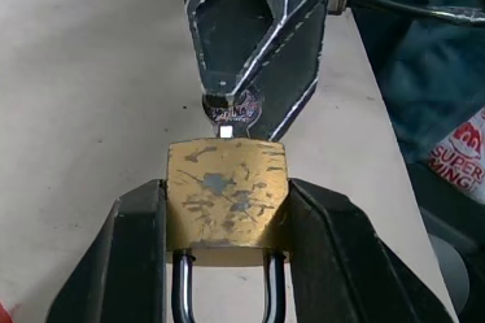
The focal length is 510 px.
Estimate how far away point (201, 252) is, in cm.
9.3
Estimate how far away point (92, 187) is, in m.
0.182
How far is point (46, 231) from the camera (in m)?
0.164
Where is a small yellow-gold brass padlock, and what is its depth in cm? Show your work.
Location: (226, 183)
Edge pixels: (168, 195), (287, 193)
Span in the image = √((287 - 168)² + (195 - 193)²) = 119 px
Actual span ≈ 2.2 cm
Depth = focal length × actual span / span in the image = 510 × 2.2 / 119 = 9.4 cm
